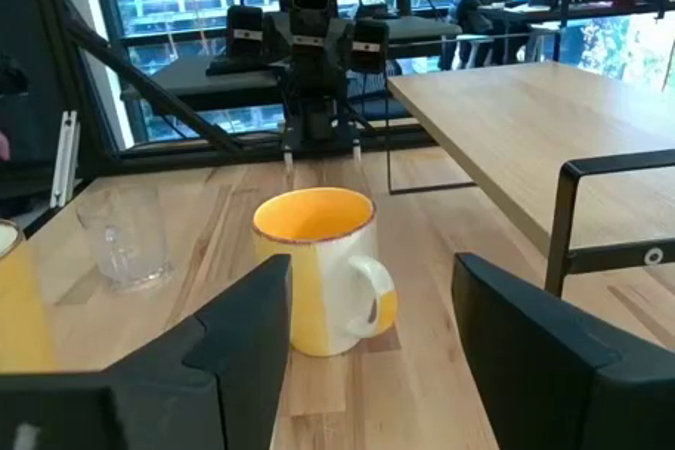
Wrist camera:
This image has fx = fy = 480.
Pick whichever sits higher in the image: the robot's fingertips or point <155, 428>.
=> In the image, the robot's fingertips appear higher than point <155, 428>.
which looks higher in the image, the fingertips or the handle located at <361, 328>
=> In the image, the fingertips appear higher than the handle located at <361, 328>.
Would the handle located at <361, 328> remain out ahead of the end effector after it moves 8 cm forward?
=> yes
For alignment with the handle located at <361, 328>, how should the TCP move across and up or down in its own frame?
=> Move the gripper 9 mm right and 144 mm down.
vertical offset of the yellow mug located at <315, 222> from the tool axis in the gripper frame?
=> Go 99 mm down.
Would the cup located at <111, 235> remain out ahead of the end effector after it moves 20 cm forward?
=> yes
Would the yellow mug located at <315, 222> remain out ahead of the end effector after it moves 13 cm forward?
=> yes
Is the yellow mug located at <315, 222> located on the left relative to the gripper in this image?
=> yes
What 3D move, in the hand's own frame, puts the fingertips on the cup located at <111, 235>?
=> The hand-frame displacement from the fingertips to the cup located at <111, 235> is 209 mm left, 133 mm down and 291 mm forward.
